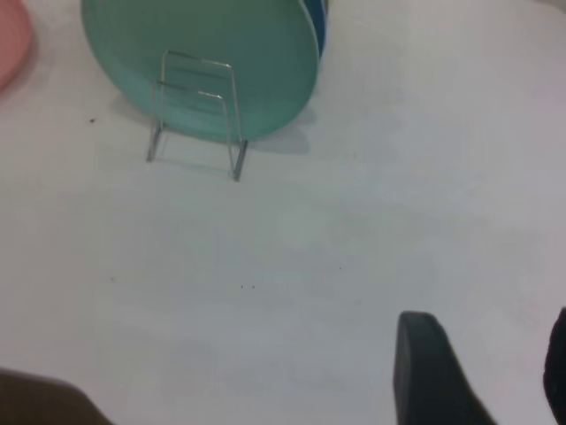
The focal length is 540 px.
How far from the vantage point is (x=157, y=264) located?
455mm

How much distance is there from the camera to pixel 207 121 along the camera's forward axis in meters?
0.511

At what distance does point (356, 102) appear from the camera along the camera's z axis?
0.572m

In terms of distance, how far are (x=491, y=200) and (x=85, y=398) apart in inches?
15.63

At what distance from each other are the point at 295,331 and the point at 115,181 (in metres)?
0.214

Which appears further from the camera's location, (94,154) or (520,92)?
(520,92)

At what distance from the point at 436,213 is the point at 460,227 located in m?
0.024

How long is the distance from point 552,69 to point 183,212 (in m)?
0.457

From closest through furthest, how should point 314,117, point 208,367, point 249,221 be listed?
point 208,367 < point 249,221 < point 314,117

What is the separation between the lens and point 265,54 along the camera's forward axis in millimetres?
439

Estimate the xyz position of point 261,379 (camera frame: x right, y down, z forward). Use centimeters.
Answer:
(-1.3, 12.5, 41.4)

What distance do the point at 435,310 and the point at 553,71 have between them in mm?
350

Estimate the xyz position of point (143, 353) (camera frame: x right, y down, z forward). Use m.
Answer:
(-0.103, 0.105, 0.416)

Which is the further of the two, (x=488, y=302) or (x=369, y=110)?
(x=369, y=110)

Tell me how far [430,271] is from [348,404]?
0.459ft

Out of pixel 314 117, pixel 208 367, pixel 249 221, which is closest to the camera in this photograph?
pixel 208 367

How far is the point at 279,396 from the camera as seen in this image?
0.409 meters

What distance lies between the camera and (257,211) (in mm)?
491

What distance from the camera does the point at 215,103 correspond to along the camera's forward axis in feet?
1.623

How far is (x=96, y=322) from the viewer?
425 millimetres

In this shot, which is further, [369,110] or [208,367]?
[369,110]

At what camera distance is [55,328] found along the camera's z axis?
41.9cm

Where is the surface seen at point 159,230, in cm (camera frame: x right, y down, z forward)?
(-10.4, 1.2, 47.2)
